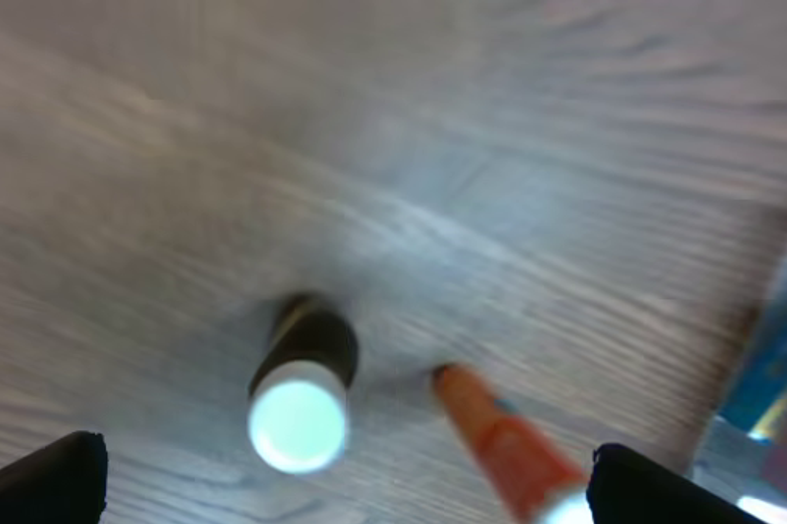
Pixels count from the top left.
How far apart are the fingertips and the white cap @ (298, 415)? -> About 5 cm.
